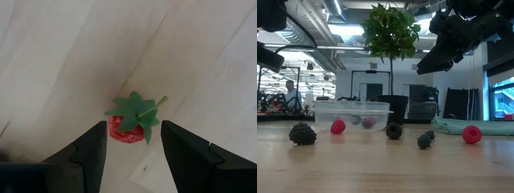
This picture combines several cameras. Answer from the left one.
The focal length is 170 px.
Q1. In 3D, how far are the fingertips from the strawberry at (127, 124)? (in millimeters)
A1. Approximately 5 millimeters

